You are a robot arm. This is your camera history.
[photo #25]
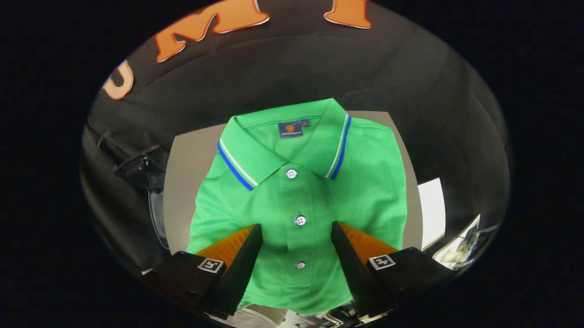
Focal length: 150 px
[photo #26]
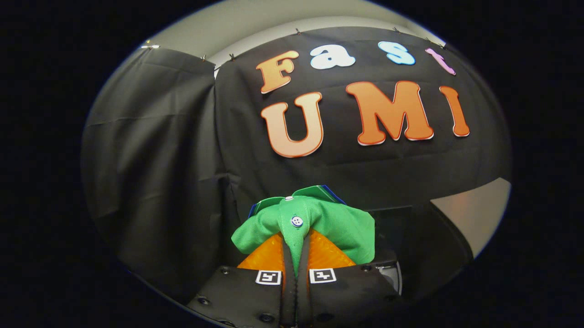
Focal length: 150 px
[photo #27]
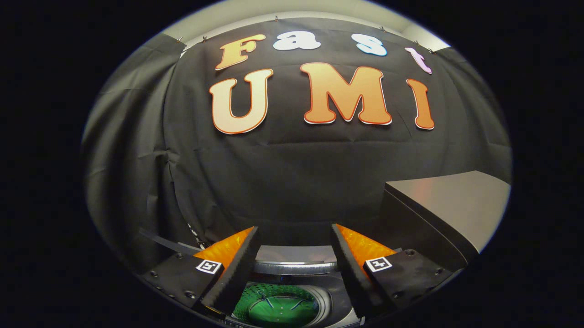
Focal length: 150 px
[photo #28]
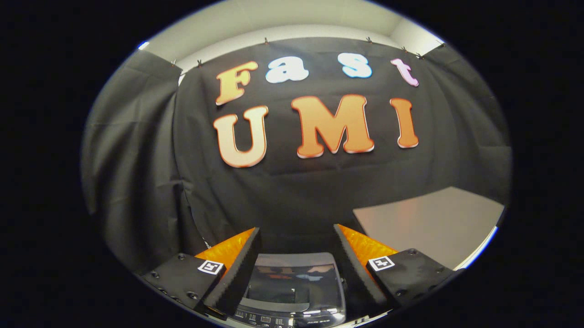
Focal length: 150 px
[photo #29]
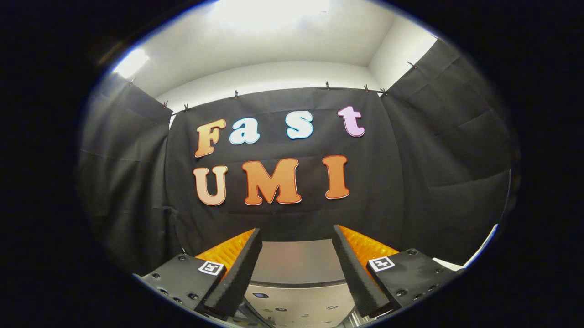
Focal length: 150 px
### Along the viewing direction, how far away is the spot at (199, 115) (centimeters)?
115.8 cm

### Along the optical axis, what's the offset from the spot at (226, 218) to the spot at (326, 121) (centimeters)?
13.9 cm

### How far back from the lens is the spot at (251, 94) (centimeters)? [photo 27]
56.1 cm

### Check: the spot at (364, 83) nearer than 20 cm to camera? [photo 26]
no

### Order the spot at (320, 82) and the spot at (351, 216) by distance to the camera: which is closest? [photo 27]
the spot at (320, 82)

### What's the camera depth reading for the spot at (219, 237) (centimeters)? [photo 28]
79.9 cm

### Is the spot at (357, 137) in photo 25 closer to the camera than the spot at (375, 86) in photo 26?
yes

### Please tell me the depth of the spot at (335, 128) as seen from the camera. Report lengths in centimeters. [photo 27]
55.7 cm

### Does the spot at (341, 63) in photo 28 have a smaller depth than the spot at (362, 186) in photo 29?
yes

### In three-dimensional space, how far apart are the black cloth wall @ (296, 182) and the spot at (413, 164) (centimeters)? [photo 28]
66.4 cm

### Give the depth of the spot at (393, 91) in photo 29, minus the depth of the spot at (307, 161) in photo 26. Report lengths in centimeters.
24.8 cm

